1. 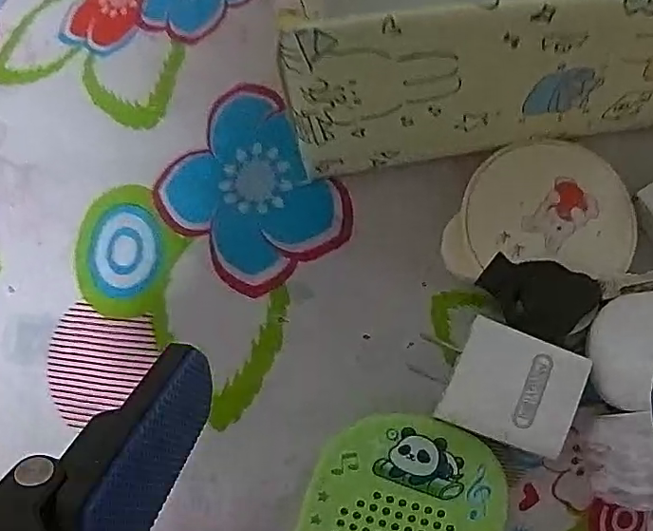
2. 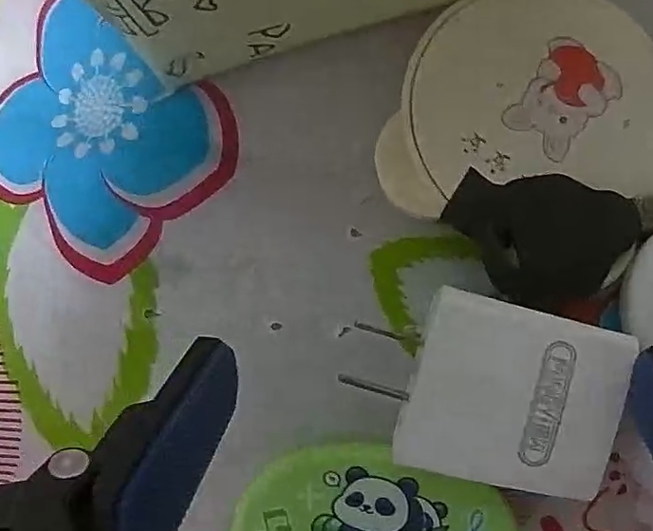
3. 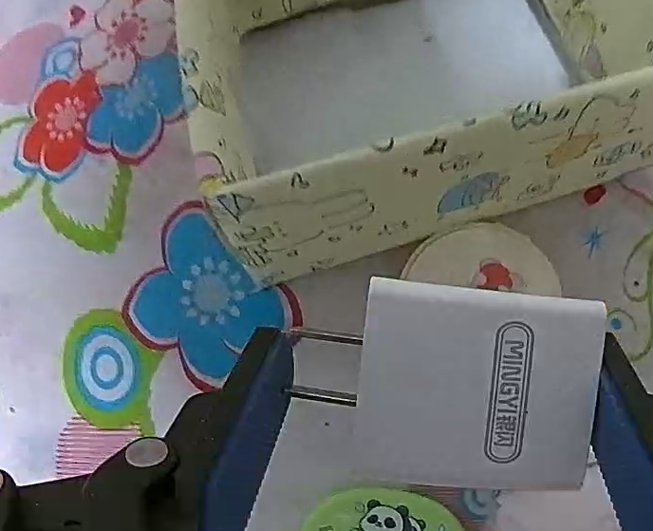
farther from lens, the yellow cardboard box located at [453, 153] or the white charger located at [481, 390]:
the yellow cardboard box
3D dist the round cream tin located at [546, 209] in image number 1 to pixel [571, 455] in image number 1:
9.8 cm
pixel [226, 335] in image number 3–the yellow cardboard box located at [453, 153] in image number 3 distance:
13.9 cm
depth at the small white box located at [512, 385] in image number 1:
18.9 cm
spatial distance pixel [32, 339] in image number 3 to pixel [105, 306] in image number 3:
4.9 cm
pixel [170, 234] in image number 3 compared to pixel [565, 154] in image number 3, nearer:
pixel [565, 154] in image number 3
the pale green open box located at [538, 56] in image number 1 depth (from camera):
16.4 cm
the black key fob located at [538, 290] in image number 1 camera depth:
20.6 cm
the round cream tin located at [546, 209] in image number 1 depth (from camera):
21.9 cm
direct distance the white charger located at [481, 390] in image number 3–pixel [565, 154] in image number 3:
14.1 cm
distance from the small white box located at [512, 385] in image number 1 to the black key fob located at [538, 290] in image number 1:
3.9 cm
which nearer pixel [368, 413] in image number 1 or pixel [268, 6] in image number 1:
pixel [368, 413] in image number 1
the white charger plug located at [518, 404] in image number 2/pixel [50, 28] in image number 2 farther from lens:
pixel [50, 28] in image number 2
